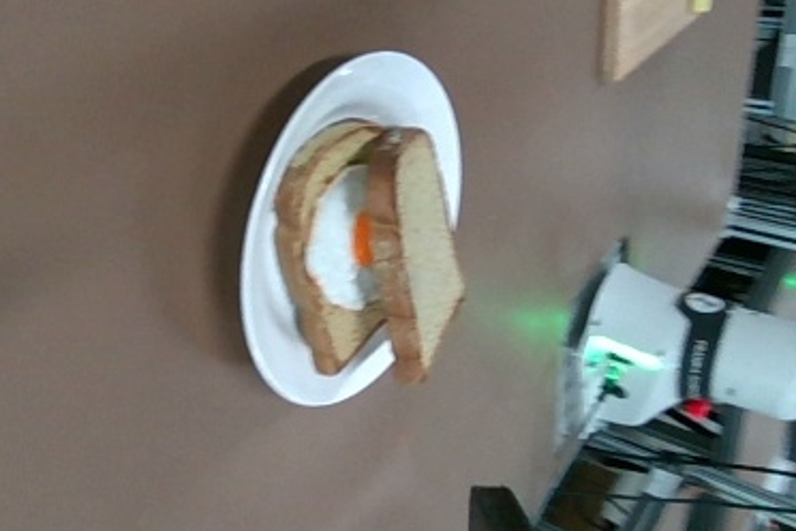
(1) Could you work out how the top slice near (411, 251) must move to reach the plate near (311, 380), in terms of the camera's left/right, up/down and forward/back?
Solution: 2.3 inches to the left, 3.2 inches down, 0.8 inches forward
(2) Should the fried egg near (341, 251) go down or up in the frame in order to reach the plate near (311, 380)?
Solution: Down
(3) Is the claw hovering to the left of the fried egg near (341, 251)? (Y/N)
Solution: Y
